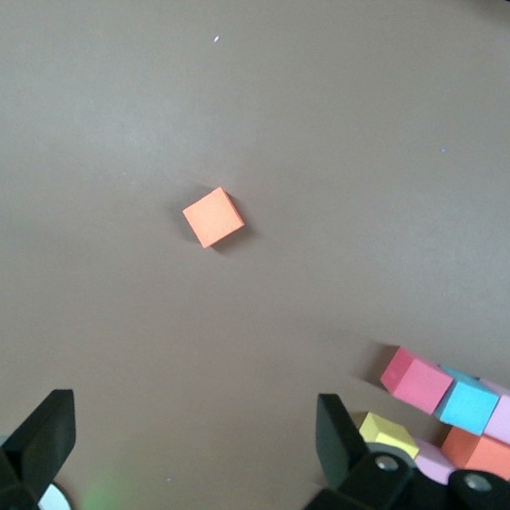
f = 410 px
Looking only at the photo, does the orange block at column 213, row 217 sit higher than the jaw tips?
yes

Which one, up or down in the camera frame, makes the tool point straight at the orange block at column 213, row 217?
up

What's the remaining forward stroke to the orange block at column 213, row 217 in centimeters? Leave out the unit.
40.3

